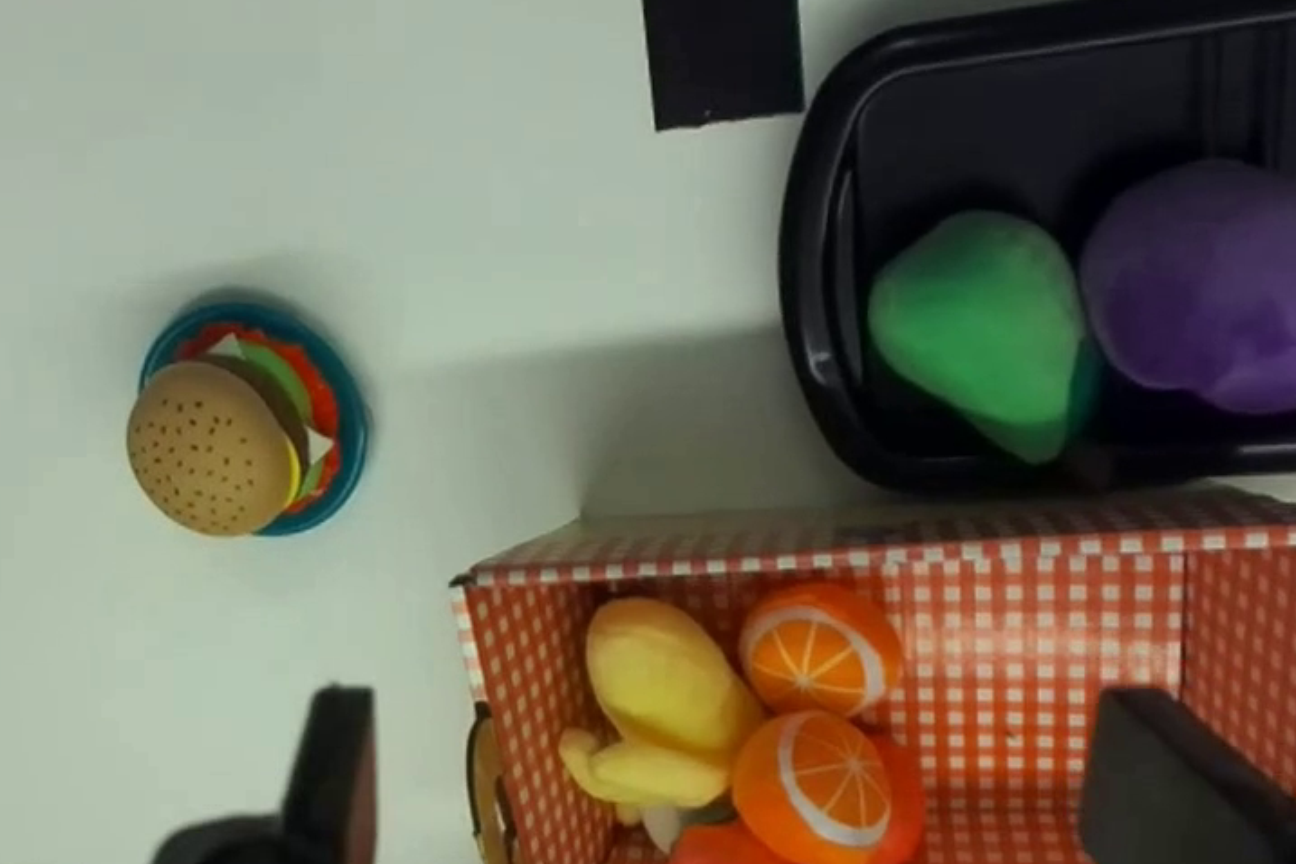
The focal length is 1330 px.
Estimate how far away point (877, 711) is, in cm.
52.3
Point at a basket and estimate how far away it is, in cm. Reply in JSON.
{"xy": [1181, 591], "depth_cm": 47.2}
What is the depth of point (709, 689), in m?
0.477
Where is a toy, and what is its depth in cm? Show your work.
Position in the image: (1230, 266)
Edges: (1202, 399), (1268, 172)
Apparent size = sqrt((1268 - 1202)**2 + (399 - 172)**2) = 236 px
Real size ~ 6.6 cm
Depth = focal length * real size / apparent size = 1330 * 6.6 / 236 = 37.2 cm
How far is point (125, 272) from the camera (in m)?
0.538
